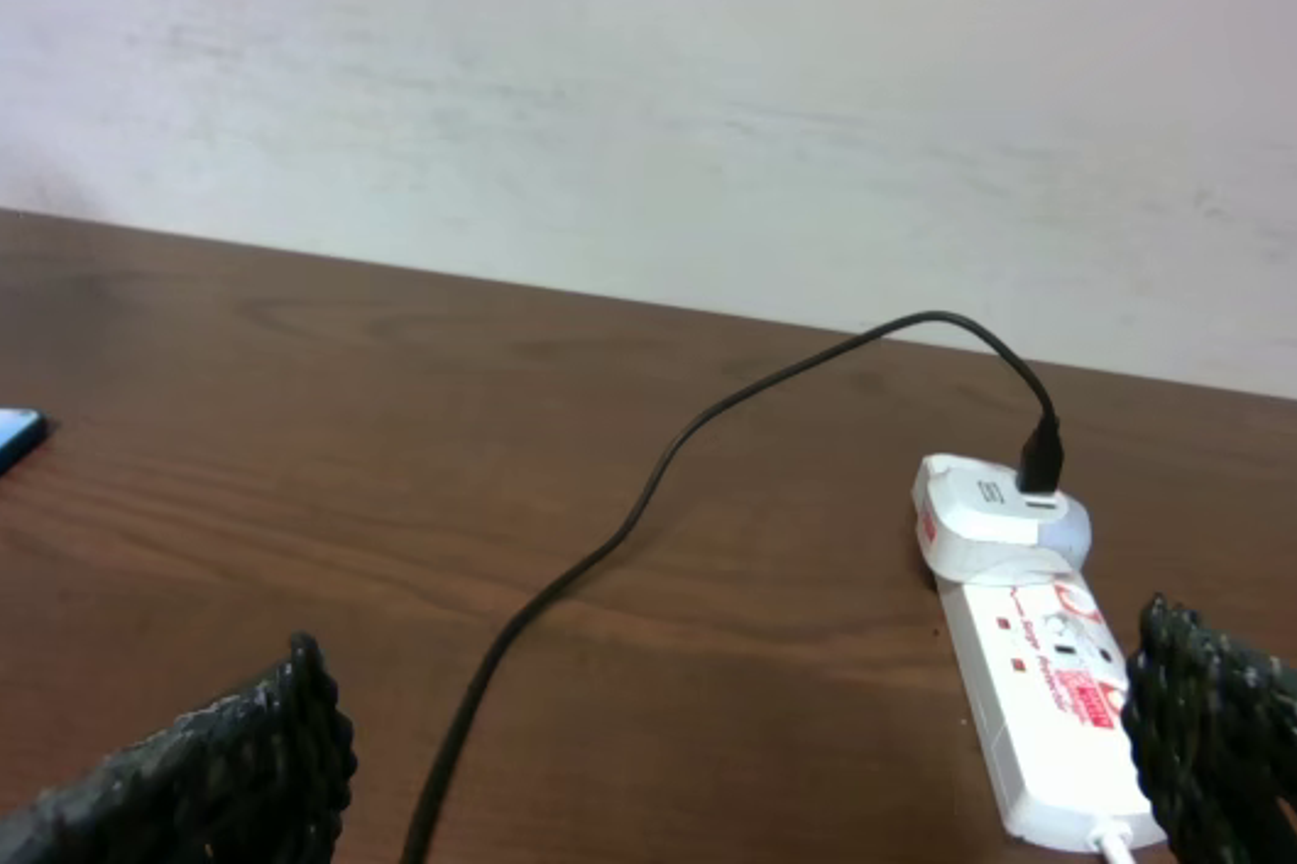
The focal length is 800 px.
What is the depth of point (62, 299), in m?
0.51
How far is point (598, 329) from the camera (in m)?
0.57
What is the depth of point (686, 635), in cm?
33.0
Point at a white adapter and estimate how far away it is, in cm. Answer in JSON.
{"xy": [1002, 537], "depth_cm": 32.6}
